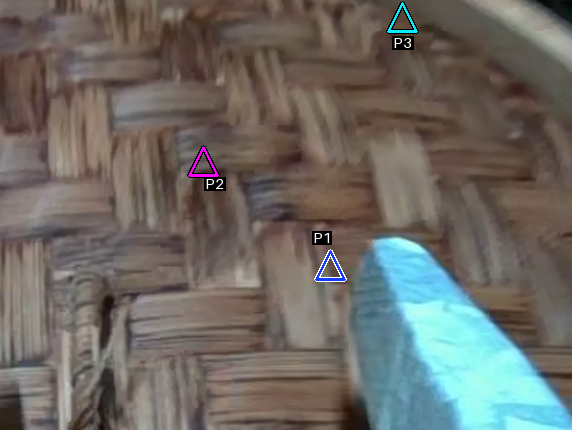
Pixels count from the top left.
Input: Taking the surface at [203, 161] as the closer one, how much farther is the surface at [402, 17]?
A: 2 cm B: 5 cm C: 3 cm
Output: C: 3 cm
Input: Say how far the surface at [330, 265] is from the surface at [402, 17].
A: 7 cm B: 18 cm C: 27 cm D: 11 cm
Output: A: 7 cm
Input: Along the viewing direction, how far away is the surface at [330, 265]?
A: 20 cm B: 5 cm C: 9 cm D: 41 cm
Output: A: 20 cm
